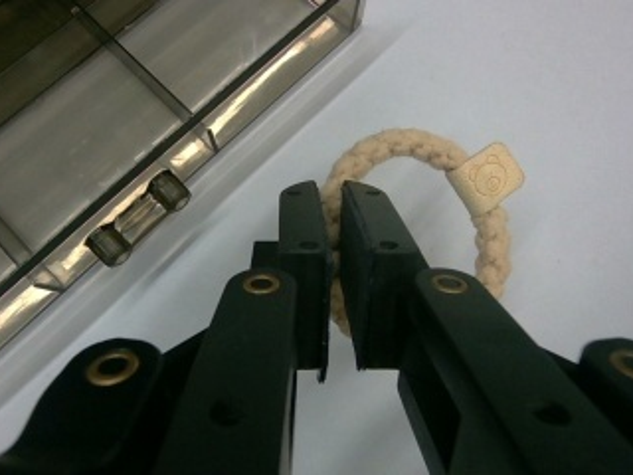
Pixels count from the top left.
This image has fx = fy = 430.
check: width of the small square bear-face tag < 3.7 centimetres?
Yes.
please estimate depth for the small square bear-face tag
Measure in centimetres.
10.6
